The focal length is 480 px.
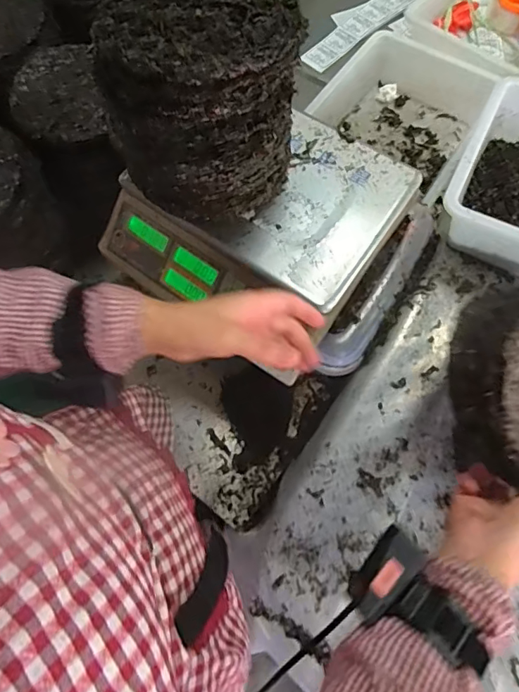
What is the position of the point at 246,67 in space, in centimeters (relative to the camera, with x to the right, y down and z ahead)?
(-1.2, -24.3, 38.3)

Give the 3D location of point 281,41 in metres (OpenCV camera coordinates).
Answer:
(0.020, -0.281, 0.400)

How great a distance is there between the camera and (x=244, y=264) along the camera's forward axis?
0.57 metres

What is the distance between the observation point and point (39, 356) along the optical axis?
1.377 feet

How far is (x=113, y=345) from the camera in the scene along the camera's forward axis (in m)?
0.41

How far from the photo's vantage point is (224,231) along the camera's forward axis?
1.911ft

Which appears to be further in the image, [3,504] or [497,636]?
[497,636]

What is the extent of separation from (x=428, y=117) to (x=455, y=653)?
2.870 ft

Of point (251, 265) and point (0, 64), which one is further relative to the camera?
point (0, 64)

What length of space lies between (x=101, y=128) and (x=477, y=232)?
20.82 inches

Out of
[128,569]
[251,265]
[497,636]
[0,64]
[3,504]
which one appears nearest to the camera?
[3,504]

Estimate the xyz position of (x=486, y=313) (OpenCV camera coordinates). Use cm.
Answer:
(22.8, -3.6, 48.7)

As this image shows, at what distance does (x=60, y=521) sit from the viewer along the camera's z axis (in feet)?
0.98

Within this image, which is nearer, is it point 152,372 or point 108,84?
point 108,84

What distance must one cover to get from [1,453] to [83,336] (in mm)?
132

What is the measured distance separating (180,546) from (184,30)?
0.47 meters

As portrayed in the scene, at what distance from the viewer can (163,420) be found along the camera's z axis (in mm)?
737

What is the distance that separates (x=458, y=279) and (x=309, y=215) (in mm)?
234

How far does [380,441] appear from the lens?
608 millimetres

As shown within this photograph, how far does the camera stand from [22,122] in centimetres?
64.6

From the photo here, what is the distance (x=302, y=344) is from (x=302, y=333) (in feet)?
0.04

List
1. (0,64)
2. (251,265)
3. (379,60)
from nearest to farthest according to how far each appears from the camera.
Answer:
(251,265)
(0,64)
(379,60)

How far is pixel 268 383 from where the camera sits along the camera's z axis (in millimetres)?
776
